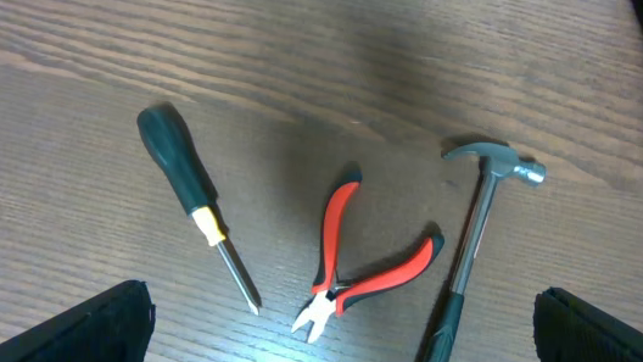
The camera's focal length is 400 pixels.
Query: Distance from the jaw tips to the pliers along the approach axis (cm)?
Result: Around 11.3cm forward.
Query: what's the side-to-side gap from the fingers to the pliers
(Unit: cm)
Result: Something like 0.6cm to the left.
